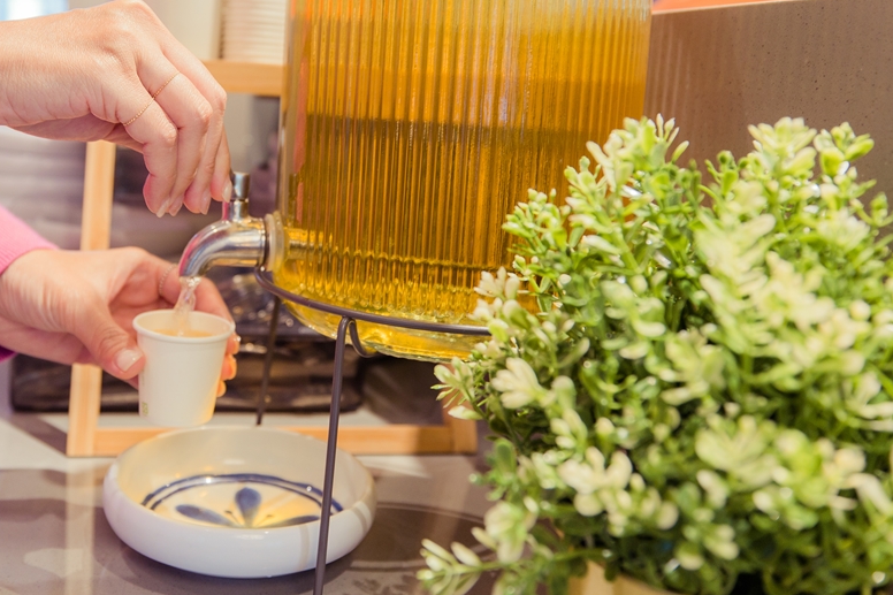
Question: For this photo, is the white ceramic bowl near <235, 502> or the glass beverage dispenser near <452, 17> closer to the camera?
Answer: the glass beverage dispenser

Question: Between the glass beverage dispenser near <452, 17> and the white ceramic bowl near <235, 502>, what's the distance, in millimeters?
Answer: 309 millimeters

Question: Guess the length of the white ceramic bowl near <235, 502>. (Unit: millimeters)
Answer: 150 millimeters

